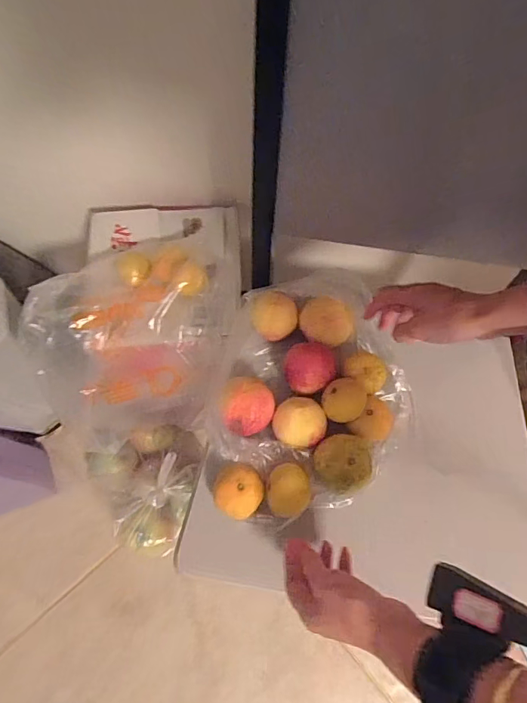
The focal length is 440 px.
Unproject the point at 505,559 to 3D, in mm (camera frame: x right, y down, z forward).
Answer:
(282, 242, 508)

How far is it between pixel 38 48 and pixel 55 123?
14.0cm

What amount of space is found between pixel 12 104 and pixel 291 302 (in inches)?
24.28

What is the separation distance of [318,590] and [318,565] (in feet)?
0.073

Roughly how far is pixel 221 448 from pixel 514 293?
34.6cm

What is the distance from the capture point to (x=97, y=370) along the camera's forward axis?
2.167 feet

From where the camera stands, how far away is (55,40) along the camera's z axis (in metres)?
0.656

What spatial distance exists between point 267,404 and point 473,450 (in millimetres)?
272

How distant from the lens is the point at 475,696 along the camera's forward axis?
0.276 meters

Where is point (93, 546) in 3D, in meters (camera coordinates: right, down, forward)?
(-0.340, 0.391, 0.875)

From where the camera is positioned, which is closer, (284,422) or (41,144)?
(284,422)

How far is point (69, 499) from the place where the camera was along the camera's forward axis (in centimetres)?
89.2

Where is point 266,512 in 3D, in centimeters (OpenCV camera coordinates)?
(0.4, 18.6, 50.5)

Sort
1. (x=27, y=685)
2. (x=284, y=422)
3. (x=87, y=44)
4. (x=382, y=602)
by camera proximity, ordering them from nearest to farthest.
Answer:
(x=382, y=602)
(x=284, y=422)
(x=87, y=44)
(x=27, y=685)

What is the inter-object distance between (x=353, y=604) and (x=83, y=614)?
0.728m

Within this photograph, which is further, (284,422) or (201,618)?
(201,618)

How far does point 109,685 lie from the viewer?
2.649 feet

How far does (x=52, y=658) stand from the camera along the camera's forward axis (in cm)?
81.9

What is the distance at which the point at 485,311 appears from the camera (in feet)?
1.294

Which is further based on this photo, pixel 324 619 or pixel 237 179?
pixel 237 179

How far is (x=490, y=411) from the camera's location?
0.559 metres

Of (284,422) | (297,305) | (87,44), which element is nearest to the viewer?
(284,422)

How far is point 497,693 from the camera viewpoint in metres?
0.273
